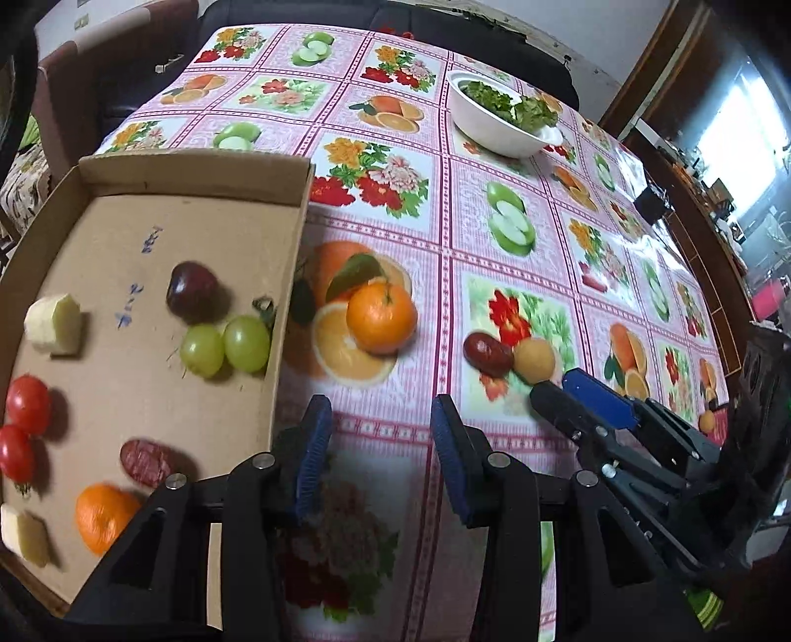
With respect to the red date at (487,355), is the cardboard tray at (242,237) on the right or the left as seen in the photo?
left
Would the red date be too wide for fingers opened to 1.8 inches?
nope
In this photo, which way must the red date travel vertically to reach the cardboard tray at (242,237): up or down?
up
